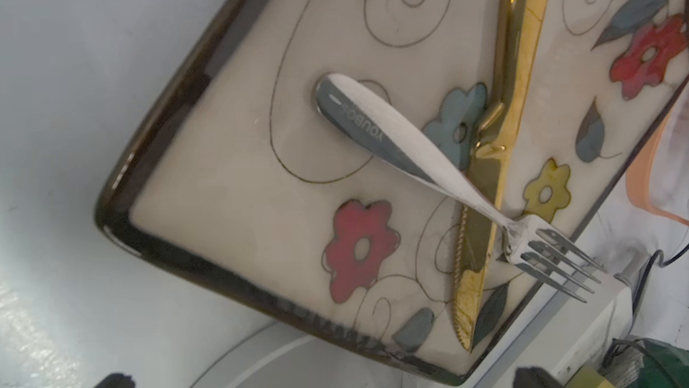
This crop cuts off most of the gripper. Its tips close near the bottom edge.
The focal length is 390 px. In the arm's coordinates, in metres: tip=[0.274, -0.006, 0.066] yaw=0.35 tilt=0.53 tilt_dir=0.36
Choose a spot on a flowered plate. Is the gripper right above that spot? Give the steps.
Flowered plate: at (242, 198)
Where the gripper would land: (242, 286)
Error right in the image: about 0.003 m
Error up in the image: about 0.029 m
Image right, in the arm's axes = (cos(yaw), sin(yaw)) = (cos(0.35), sin(0.35)) = (0.939, 0.343)
Image up, in the arm's axes = (-sin(yaw), cos(yaw)) = (-0.343, 0.939)
Move = error right * image right + error up * image up = 0.003 * (0.939, 0.343) + 0.029 * (-0.343, 0.939) = (-0.007, 0.028) m
New position = tip + move = (0.274, -0.006) + (-0.007, 0.028) = (0.267, 0.022) m
Length of the move = sqrt((-0.007)^2 + 0.028^2) = 0.029 m
Lined up (within 0.02 m)? 0.029 >= 0.02, so no
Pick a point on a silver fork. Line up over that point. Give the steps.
Silver fork: at (536, 246)
Where the gripper would land: (242, 286)
Error right in the image: about 0.152 m
Error up in the image: about -0.038 m (measured parallel to the ground, though from here the point appears above the landing spot)
Image right, in the arm's axes = (cos(yaw), sin(yaw)) = (cos(0.35), sin(0.35)) = (0.939, 0.343)
Image up, in the arm's axes = (-sin(yaw), cos(yaw)) = (-0.343, 0.939)
Move = error right * image right + error up * image up = 0.152 * (0.939, 0.343) + (-0.038) * (-0.343, 0.939) = (0.156, 0.016) m
New position = tip + move = (0.274, -0.006) + (0.156, 0.016) = (0.430, 0.010) m
Length of the move = sqrt(0.156^2 + 0.016^2) = 0.157 m
Lined up before moving (within 0.02 m)? 0.157 >= 0.02, so no
